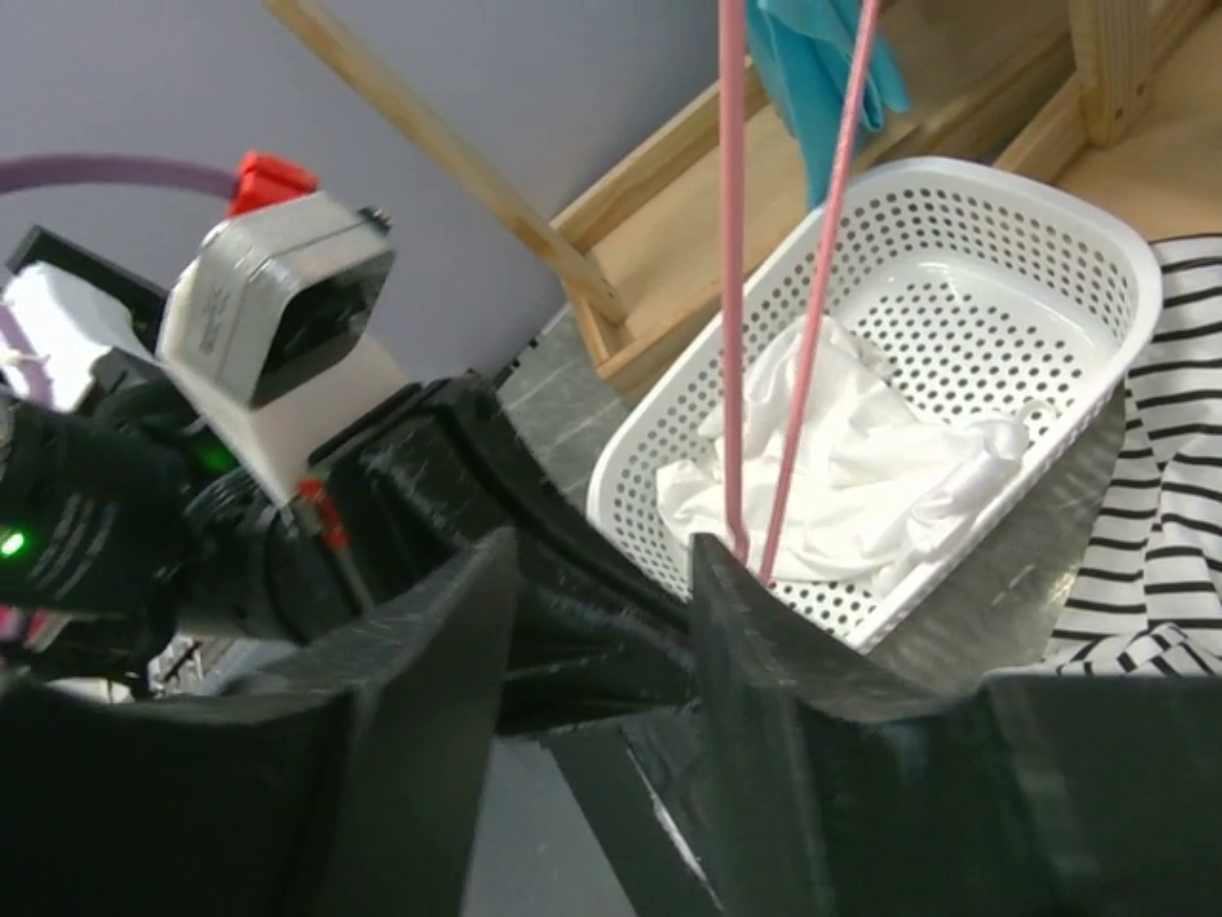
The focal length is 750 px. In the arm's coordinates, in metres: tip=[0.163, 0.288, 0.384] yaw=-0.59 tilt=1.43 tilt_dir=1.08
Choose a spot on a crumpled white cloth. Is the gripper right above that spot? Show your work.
Crumpled white cloth: pixel (841, 461)
Spot straight below the gripper: (1000, 765)
Gap right in the picture ≈ -0.045 m
Gap up in the picture ≈ 0.182 m
Picture right, in the arm's axes = (cos(yaw), sin(yaw)) = (cos(-0.59), sin(-0.59)) = (0.831, -0.556)
Picture up, in the arm's axes = (-sin(yaw), cos(yaw)) = (0.556, 0.831)
Move = gap right * picture right + gap up * picture up = -0.045 * (0.831, -0.556) + 0.182 * (0.556, 0.831) = (0.064, 0.176) m
Target = tip + move = (0.163, 0.288) + (0.064, 0.176) = (0.227, 0.464) m
Length of the move = sqrt(0.064^2 + 0.176^2) = 0.187 m
Lined up (within 0.02 m)? 0.187 >= 0.02, so no
